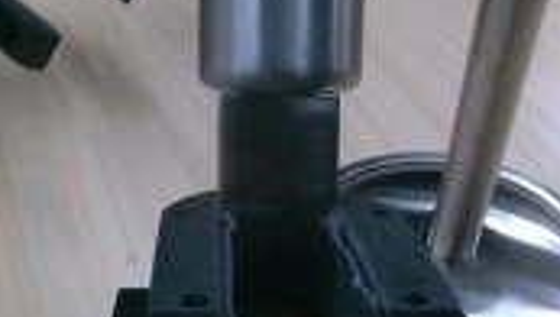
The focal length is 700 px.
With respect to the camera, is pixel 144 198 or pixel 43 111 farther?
pixel 43 111

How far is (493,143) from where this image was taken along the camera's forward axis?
241 millimetres

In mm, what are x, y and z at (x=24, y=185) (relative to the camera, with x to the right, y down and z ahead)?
(-126, 14, 336)

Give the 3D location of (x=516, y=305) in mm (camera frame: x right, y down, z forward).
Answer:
(90, 57, 275)

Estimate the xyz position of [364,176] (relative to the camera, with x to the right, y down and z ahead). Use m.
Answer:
(0.038, 0.009, 0.332)

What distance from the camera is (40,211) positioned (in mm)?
323

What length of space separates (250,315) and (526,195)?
25.4cm

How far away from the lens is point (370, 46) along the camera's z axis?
420 millimetres

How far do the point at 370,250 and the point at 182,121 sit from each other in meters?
0.292

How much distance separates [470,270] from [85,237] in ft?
0.544

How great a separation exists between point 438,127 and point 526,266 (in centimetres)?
9.9

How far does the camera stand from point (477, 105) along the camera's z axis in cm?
23.4

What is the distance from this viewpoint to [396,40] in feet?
1.388

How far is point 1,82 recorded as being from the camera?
40.1 cm

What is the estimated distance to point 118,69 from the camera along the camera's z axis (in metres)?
0.408

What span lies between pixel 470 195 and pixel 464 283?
0.043 meters

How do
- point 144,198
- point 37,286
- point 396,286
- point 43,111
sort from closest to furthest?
point 396,286
point 37,286
point 144,198
point 43,111

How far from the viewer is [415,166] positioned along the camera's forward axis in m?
0.336

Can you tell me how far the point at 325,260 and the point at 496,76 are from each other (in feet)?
0.492

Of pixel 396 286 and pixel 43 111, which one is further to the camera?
pixel 43 111

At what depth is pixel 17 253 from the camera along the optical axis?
0.997 feet

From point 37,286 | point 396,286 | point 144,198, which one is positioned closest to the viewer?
point 396,286
